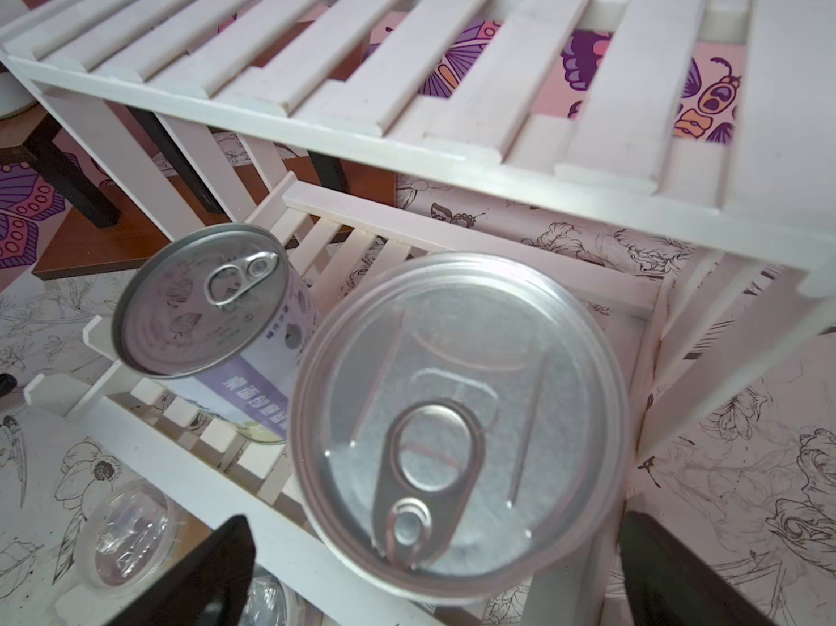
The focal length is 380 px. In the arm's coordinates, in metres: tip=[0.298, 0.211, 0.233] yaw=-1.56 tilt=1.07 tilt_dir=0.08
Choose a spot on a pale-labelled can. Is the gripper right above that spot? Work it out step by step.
Pale-labelled can: at (215, 314)
Where the gripper would land: (475, 582)
Offset right in the picture ≈ -0.096 m
Offset up in the picture ≈ 0.078 m
Picture right, in the arm's axes = (cos(yaw), sin(yaw)) = (cos(-1.56), sin(-1.56)) = (0.011, -1.000)
Picture up, in the arm's axes = (-sin(yaw), cos(yaw)) = (1.000, 0.011)
Move = offset right * picture right + offset up * picture up = -0.096 * (0.011, -1.000) + 0.078 * (1.000, 0.011) = (0.077, 0.097) m
Target = tip + move = (0.298, 0.211) + (0.077, 0.097) = (0.375, 0.308) m
Distance to move = sqrt(0.077^2 + 0.097^2) = 0.124 m
Lined up (within 0.02 m)? 0.124 >= 0.02, so no
